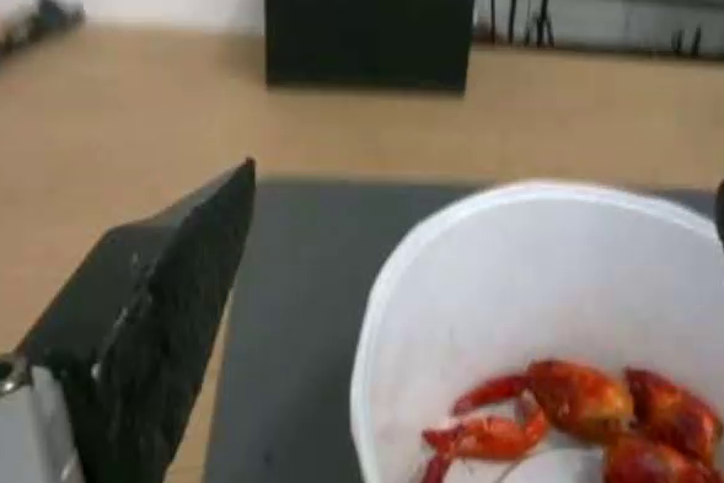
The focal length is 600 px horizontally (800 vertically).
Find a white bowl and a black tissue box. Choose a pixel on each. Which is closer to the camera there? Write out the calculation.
White bowl: pixel (604, 278), depth ≈ 31.9 cm
Black tissue box: pixel (349, 22), depth ≈ 56.9 cm
Depths: 31.9 < 56.9
Closer to the camera: white bowl
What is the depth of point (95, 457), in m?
0.08
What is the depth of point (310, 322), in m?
0.37
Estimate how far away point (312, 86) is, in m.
0.59
